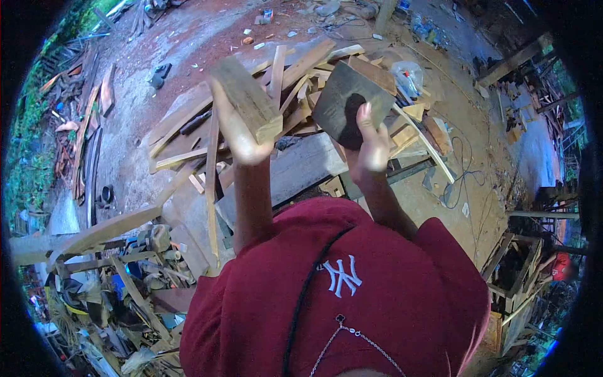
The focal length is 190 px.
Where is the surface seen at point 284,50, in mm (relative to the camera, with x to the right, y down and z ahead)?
(-68, -656, 712)

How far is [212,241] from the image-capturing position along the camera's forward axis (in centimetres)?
70.7

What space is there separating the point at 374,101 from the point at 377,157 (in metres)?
0.070

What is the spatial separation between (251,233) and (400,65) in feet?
3.335

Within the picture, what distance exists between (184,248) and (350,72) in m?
1.678

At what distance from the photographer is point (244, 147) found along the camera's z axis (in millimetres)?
215

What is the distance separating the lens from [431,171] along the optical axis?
1456 mm

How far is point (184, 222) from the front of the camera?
144.2cm

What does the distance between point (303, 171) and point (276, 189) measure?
11.4cm

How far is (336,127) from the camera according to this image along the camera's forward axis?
0.805ft

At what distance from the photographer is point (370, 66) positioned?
732 millimetres

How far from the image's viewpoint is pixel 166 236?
1.307 metres

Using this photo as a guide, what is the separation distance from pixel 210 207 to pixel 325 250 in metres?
0.595

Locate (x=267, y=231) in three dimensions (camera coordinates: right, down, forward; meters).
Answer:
(-0.047, 0.057, 0.280)

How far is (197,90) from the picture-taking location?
164.8 cm

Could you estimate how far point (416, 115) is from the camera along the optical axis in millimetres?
675

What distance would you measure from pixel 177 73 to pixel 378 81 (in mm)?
2315

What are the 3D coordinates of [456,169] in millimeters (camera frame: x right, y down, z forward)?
(1596, -243, 1469)
